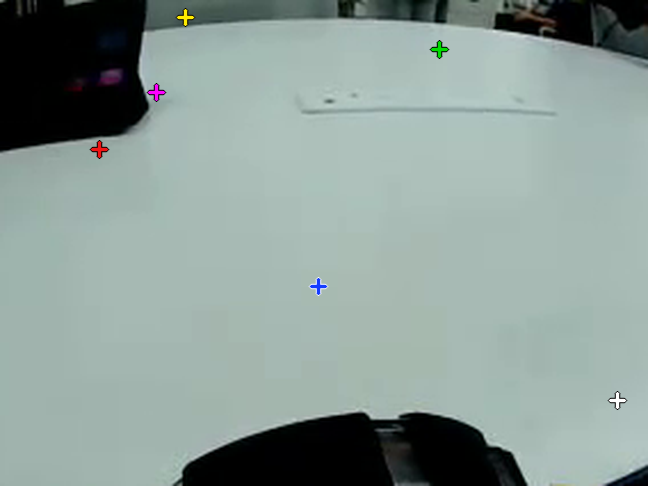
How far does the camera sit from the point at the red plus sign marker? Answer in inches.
15.5 in
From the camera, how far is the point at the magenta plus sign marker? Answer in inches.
20.8 in
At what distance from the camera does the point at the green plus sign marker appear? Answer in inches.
31.2 in
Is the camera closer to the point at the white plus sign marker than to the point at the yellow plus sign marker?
yes
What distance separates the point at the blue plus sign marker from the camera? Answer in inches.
9.7 in
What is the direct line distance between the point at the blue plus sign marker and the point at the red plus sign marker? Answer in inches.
10.6 in
